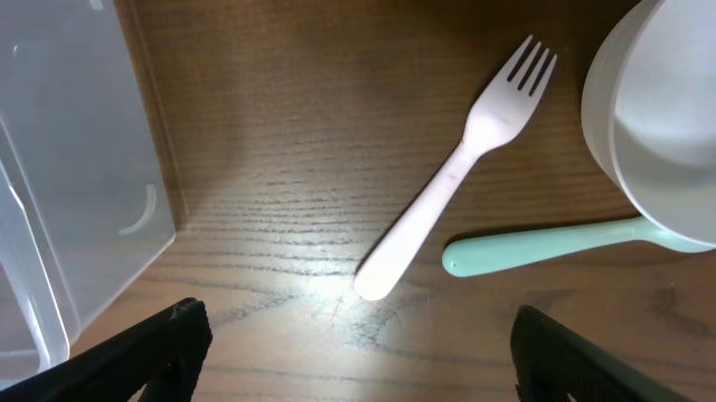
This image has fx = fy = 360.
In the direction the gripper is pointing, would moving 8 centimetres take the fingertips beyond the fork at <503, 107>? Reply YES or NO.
NO.

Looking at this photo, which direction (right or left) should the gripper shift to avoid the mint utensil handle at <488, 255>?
Left.

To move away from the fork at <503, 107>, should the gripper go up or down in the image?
Down.

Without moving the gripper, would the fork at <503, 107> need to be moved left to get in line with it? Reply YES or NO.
YES.

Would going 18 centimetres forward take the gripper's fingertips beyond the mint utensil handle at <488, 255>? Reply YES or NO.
YES.

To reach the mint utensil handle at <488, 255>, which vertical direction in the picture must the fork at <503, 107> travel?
Down.

